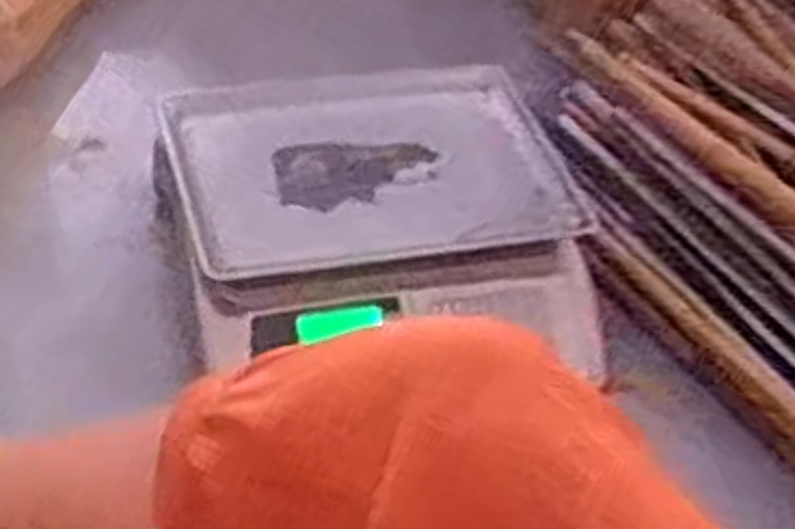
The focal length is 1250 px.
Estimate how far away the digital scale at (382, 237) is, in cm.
109.0
